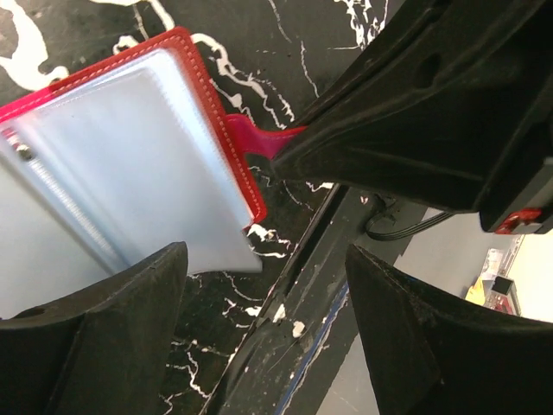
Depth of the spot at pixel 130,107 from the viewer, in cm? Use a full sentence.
The z-distance from the camera to the spot at pixel 130,107 is 13.7 centimeters.

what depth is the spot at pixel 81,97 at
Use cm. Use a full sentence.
The spot at pixel 81,97 is at a depth of 12.7 centimeters.

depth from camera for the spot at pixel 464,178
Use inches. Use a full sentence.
From the lens, the spot at pixel 464,178 is about 4.6 inches away.

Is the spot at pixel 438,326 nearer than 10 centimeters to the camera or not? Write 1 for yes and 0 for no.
1

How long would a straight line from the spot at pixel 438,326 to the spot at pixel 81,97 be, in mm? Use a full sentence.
The vector from the spot at pixel 438,326 to the spot at pixel 81,97 has a length of 138 millimeters.

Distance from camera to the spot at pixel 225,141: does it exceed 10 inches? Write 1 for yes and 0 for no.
0

